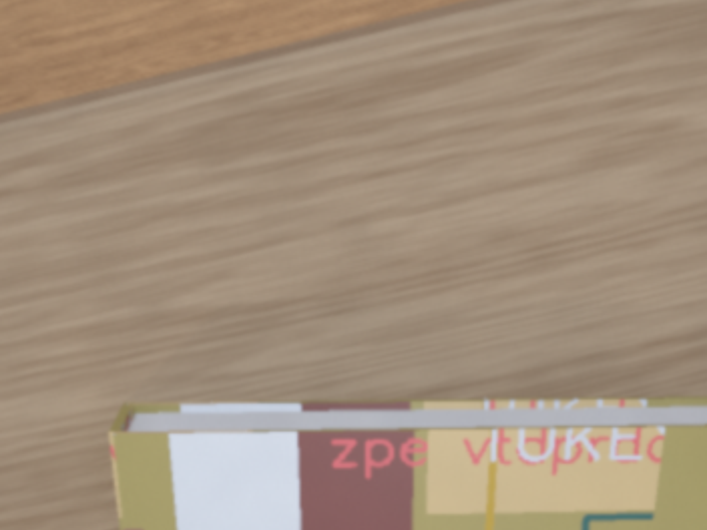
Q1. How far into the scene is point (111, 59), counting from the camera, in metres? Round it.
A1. approx. 0.96 metres

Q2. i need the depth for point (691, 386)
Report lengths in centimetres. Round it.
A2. approx. 20 centimetres

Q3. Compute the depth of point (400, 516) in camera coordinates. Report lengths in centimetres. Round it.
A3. approx. 20 centimetres

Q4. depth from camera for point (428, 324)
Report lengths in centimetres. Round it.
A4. approx. 20 centimetres

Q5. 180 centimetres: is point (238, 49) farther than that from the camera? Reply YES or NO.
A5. NO

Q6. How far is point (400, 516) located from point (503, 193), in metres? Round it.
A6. approx. 0.07 metres

